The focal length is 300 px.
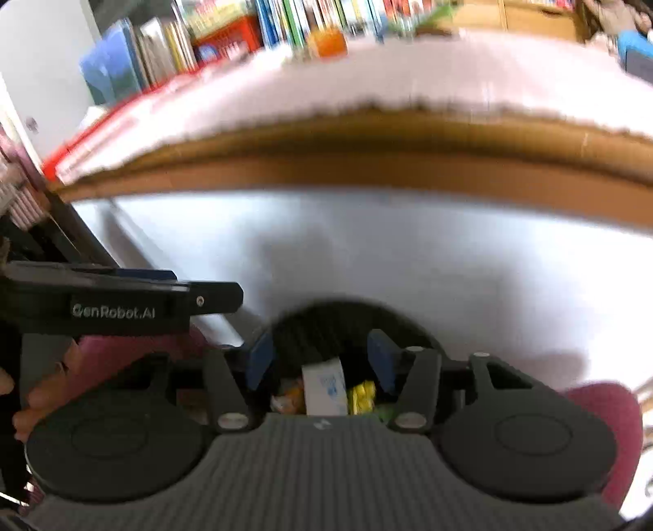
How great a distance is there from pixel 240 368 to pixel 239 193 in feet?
0.84

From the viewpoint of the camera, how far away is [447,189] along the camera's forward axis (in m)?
0.19

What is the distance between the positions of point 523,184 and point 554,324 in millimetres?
202

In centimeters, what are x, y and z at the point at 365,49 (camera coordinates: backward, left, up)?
(-31.5, -5.4, 26.7)

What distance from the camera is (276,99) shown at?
20.7 cm

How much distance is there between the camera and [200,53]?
0.71 m

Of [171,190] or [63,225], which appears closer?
[171,190]

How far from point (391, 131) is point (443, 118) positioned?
0.104ft

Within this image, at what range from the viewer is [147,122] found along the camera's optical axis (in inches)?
14.08

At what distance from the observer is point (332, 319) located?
1.287ft

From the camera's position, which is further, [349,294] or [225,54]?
[225,54]

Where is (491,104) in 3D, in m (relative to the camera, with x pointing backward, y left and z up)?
(-0.125, -0.088, 0.081)

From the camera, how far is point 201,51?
2.313ft

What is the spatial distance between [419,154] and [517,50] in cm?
24.7

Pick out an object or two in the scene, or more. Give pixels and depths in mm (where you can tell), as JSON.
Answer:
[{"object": "yellow wrapper", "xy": [363, 396], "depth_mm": 363}, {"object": "white packet", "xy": [324, 387]}]

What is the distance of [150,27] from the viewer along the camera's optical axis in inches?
21.24

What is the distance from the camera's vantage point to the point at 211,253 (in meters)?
0.44
